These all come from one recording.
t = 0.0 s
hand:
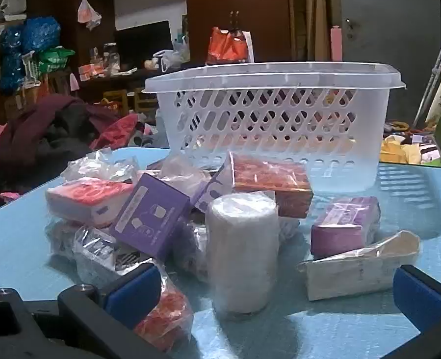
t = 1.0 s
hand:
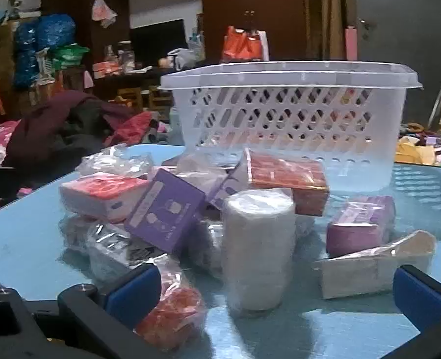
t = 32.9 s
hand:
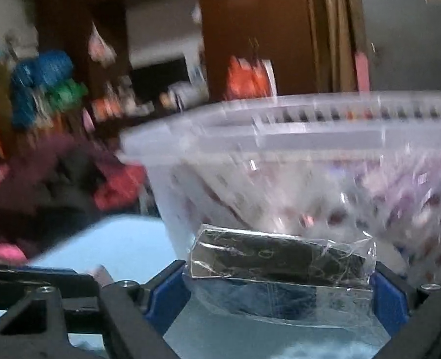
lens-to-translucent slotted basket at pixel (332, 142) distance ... 17.8 cm
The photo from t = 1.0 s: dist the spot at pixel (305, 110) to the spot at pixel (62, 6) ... 361.4 cm
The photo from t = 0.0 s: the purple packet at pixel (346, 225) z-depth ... 24.8 cm
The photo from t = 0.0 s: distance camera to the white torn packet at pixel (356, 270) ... 21.6 cm
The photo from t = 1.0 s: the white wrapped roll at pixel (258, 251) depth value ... 20.2 cm
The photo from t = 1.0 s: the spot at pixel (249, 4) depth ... 236.8 cm
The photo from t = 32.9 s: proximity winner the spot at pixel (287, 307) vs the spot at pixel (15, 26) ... The spot at pixel (287, 307)
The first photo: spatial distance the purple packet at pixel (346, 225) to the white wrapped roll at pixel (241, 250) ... 9.0 cm
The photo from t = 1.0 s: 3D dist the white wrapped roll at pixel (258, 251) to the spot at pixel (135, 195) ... 14.2 cm
